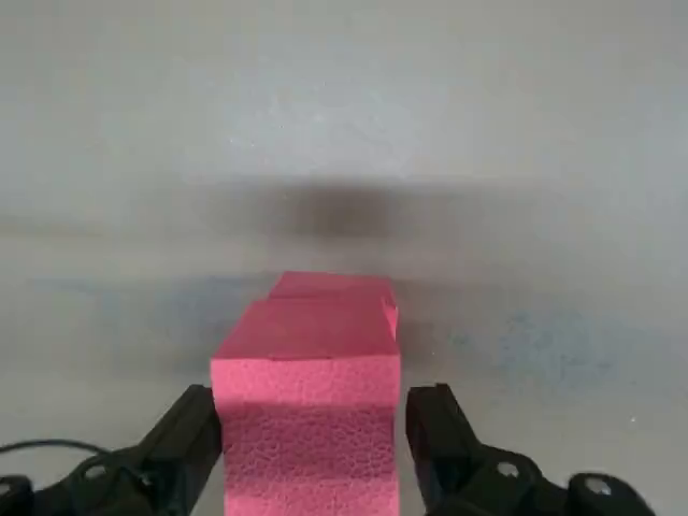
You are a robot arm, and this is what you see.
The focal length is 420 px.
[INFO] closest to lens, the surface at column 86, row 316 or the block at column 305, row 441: block at column 305, row 441
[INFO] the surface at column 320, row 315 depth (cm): 15.4
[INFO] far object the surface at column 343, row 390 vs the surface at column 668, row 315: surface at column 668, row 315
